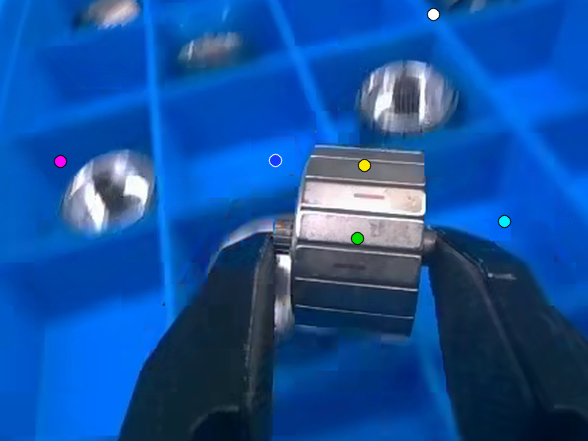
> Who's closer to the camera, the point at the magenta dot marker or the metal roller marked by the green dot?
It looks like the metal roller marked by the green dot is nearer.
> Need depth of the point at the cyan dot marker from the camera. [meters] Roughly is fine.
The depth is 0.16 m.
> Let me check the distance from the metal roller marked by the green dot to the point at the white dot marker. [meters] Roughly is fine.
Just about 0.13 m.
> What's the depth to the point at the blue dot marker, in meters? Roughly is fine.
Close to 0.19 m.
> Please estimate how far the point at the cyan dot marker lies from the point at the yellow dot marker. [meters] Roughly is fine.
roughly 0.07 m
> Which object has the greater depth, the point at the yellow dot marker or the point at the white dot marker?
The point at the white dot marker is further away.
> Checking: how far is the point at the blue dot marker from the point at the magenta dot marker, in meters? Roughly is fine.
Approximately 0.07 m.
